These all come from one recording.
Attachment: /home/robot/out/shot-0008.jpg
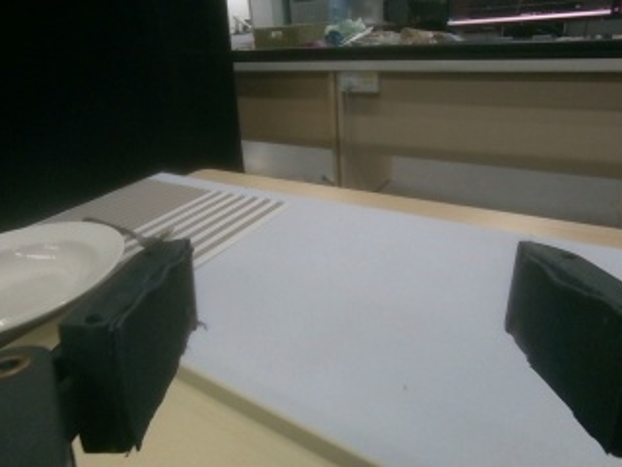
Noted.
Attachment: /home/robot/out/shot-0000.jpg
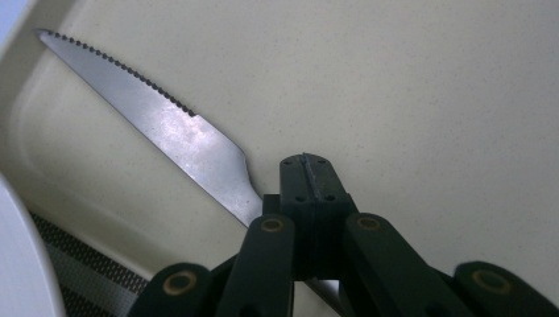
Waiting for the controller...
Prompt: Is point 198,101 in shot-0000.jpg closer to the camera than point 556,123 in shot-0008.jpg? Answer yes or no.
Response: yes

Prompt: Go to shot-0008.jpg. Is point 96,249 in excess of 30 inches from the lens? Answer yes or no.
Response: no

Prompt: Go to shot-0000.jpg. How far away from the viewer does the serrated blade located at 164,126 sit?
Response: 4.3 inches

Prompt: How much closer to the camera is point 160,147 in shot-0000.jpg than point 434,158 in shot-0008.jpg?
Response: 57.0 inches

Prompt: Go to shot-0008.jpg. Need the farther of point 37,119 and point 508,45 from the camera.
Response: point 508,45

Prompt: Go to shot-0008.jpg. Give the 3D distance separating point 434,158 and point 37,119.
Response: 49.9 inches

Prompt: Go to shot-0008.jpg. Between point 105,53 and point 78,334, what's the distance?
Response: 33.4 inches

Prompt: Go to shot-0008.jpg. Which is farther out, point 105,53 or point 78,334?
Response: point 105,53

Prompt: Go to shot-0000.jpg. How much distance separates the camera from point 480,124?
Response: 4.5 inches

